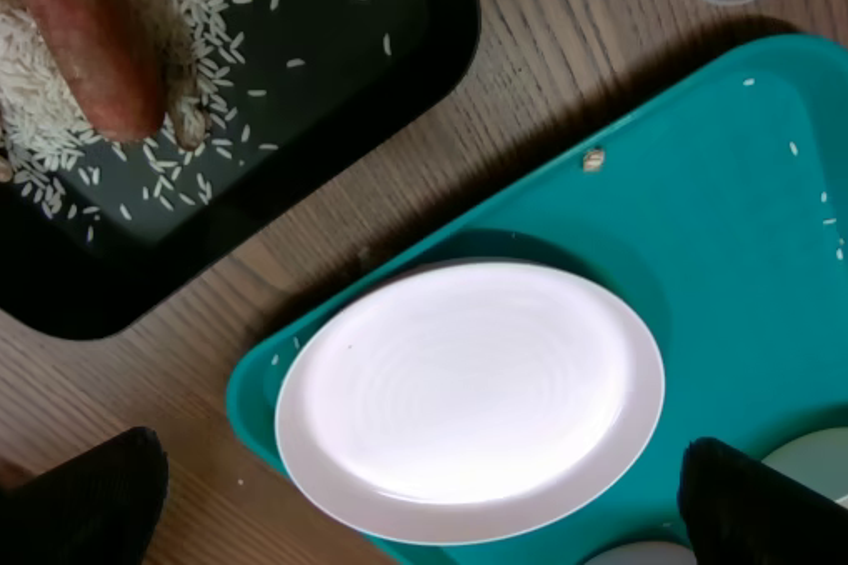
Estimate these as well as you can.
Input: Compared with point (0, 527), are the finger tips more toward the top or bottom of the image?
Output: The finger tips are nearer the top of the image than point (0, 527).
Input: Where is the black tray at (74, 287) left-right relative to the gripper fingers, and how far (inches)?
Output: 5.3 inches to the left, approximately.
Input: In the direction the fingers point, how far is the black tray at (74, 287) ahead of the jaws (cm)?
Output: 11.0 centimetres ahead.
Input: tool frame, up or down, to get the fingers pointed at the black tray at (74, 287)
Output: The gripper should go down.
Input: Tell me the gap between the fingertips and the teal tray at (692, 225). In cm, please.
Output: Looks like 19.5 centimetres.
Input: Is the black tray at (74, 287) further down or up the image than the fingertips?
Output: In the image, the black tray at (74, 287) appears further up.
